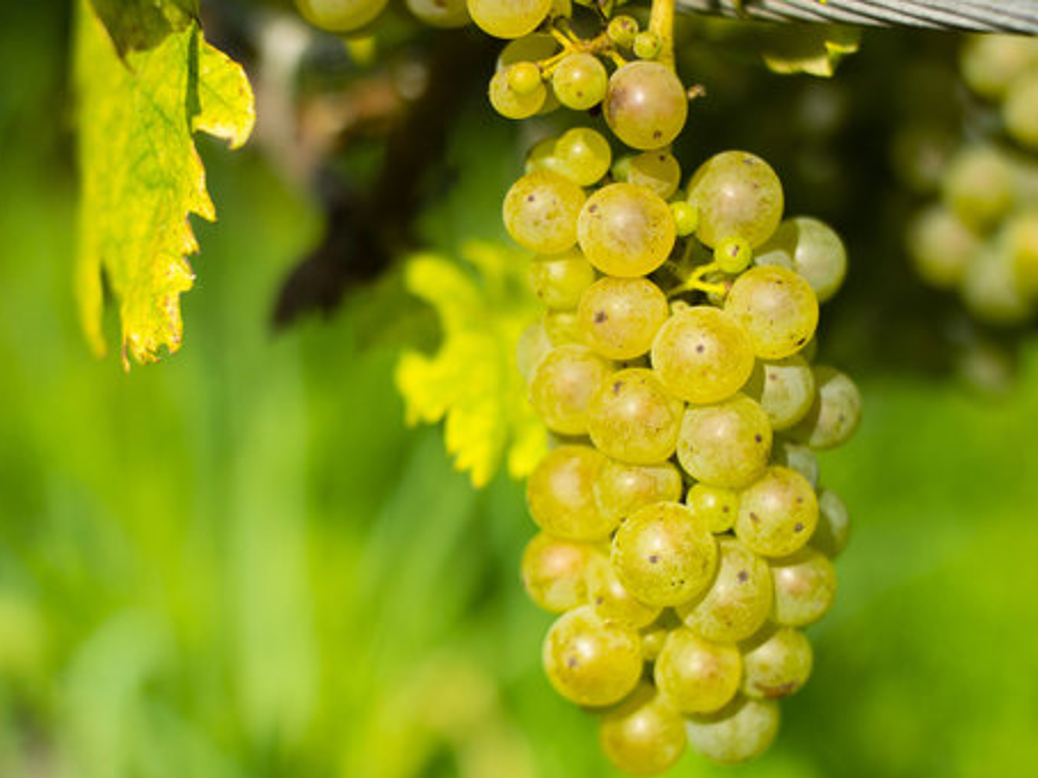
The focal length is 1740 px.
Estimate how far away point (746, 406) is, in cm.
24.9
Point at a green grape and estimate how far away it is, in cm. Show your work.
Position in the image: (664, 554)
Edges: (618, 532), (709, 577)
Size in the image = √((709 − 618)² + (577 − 532)²) = 102 px
Real size ≈ 1.4 cm
Depth = focal length × real size / size in the image = 1740 × 1.4 / 102 = 23.9 cm
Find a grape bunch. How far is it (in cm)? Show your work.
Position in the image: (677, 431)
Edges: (643, 60), (705, 753)
Size in the image = √((705 − 643)² + (753 − 60)²) = 696 px
Real size ≈ 10.2 cm
Depth = focal length × real size / size in the image = 1740 × 10.2 / 696 = 25.5 cm
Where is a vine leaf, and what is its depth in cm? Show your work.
Position in the image: (474, 362)
Edges: (462, 250), (485, 483)
Size in the image = √((485 − 462)² + (483 − 250)²) = 234 px
Real size ≈ 4.4 cm
Depth = focal length × real size / size in the image = 1740 × 4.4 / 234 = 32.7 cm
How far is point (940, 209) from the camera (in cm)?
36.0
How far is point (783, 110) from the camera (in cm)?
35.0
